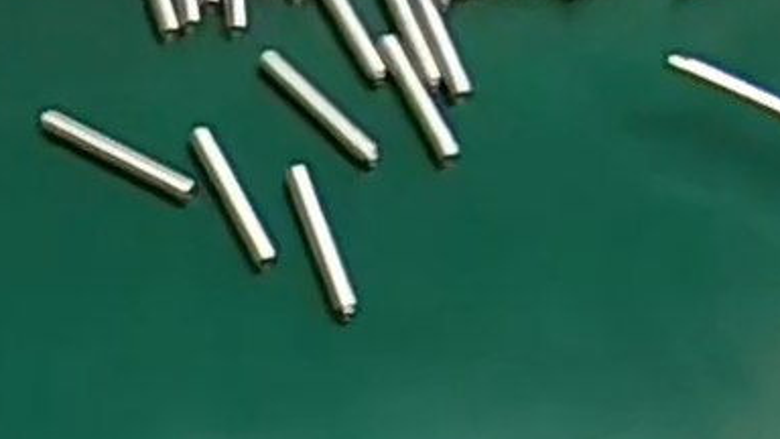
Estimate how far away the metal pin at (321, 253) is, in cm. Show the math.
Opposite edges: (292, 164), (350, 320)
Actual size ≈ 5.2 cm
Size in the image = sqrt((350 - 292)^2 + (320 - 164)^2) = 166 px
Focal length ≈ 1400 px
Depth = focal length * actual size / size in the image = 1400 * 5.2 / 166 = 43.9 cm
